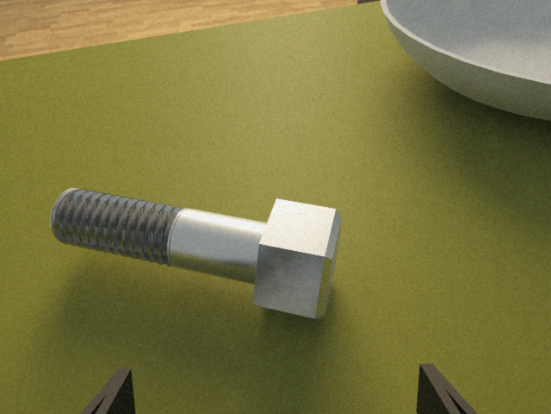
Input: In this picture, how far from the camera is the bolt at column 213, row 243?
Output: Estimated at 11.9 cm.
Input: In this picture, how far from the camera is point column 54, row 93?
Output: Estimated at 23.4 cm.
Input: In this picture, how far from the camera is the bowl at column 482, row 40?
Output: Estimated at 26.5 cm.
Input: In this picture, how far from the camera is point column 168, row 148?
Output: Estimated at 19.3 cm.
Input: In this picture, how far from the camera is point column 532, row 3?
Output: Estimated at 27.1 cm.
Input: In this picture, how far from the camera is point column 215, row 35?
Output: Estimated at 29.0 cm.
